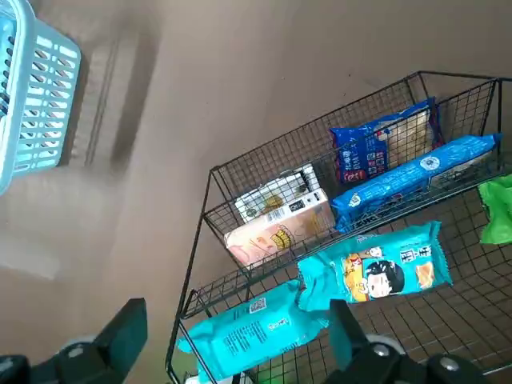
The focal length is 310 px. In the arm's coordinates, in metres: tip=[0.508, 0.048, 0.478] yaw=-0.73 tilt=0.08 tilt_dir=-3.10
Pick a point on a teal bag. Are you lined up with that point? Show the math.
Teal bag: at (248, 328)
Spot straight below the gripper: (265, 184)
Gap right in the picture ~ -0.004 m
Gap up in the picture ~ -0.073 m
Picture right, in the arm's axes = (cos(yaw), sin(yaw)) = (cos(-0.73), sin(-0.73)) = (0.745, -0.667)
Picture up, in the arm's axes = (-sin(yaw), cos(yaw)) = (0.667, 0.745)
Move = gap right * picture right + gap up * picture up = -0.004 * (0.745, -0.667) + (-0.073) * (0.667, 0.745) = (-0.052, -0.052) m
Target = tip + move = (0.508, 0.048) + (-0.052, -0.052) = (0.456, -0.004) m
Distance to move = sqrt((-0.052)**2 + (-0.052)**2) = 0.074 m
Lined up (within 0.02 m)? 0.074 >= 0.02, so no
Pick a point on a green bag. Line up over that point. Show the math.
Green bag: at (497, 209)
Spot straight below the gripper: (265, 184)
Gap right in the picture ~ 0.188 m
Gap up in the picture ~ 0.026 m, after correcting for the viewing angle (in raw pixels, the point is below the landing spot)
Picture right, in the arm's axes = (cos(yaw), sin(yaw)) = (cos(-0.73), sin(-0.73)) = (0.745, -0.667)
Picture up, in the arm's axes = (-sin(yaw), cos(yaw)) = (0.667, 0.745)
Move = gap right * picture right + gap up * picture up = 0.188 * (0.745, -0.667) + 0.026 * (0.667, 0.745) = (0.157, -0.106) m
Target = tip + move = (0.508, 0.048) + (0.157, -0.106) = (0.665, -0.058) m
Distance to move = sqrt(0.157**2 + (-0.106)**2) = 0.189 m
Lined up already (within 0.02 m)? 0.189 >= 0.02, so no
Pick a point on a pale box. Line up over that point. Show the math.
Pale box: at (280, 221)
Spot straight below the gripper: (265, 184)
Gap right in the picture ~ 0.025 m
Gap up in the picture ~ -0.030 m
Picture right, in the arm's axes = (cos(yaw), sin(yaw)) = (cos(-0.73), sin(-0.73)) = (0.745, -0.667)
Picture up, in the arm's axes = (-sin(yaw), cos(yaw)) = (0.667, 0.745)
Move = gap right * picture right + gap up * picture up = 0.025 * (0.745, -0.667) + (-0.030) * (0.667, 0.745) = (-0.001, -0.039) m
Target = tip + move = (0.508, 0.048) + (-0.001, -0.039) = (0.507, 0.009) m
Distance to move = sqrt((-0.001)**2 + (-0.039)**2) = 0.039 m
Lined up already (within 0.02 m)? 0.039 >= 0.02, so no
